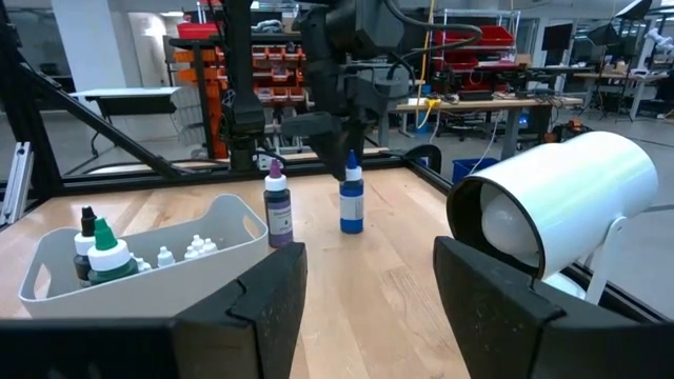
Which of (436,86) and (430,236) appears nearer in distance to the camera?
(430,236)

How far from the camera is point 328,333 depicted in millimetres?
315

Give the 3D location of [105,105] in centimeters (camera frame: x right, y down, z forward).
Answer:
(-151.3, -54.8, 218.9)

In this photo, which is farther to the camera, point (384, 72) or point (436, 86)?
point (436, 86)

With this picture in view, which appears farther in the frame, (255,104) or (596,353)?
(255,104)

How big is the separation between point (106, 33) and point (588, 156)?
4.90m

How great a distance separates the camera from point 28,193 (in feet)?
1.91

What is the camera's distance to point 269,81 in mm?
2069

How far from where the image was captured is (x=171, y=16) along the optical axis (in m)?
4.27

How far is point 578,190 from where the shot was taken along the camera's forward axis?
0.873 ft

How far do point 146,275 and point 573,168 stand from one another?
35.1 cm

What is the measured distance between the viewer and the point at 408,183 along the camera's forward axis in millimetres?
679

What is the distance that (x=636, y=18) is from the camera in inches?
147.72

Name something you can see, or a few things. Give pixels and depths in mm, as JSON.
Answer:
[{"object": "purple-capped bottle", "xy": [276, 211], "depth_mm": 445}, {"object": "green-capped bottle", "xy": [105, 258], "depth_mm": 267}]

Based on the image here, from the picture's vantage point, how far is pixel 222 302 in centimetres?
6.3

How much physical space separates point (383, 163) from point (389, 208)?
0.21 m

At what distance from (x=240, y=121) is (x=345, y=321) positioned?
446mm

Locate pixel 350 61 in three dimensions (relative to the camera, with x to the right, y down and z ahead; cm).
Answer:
(1.3, -15.5, 41.0)
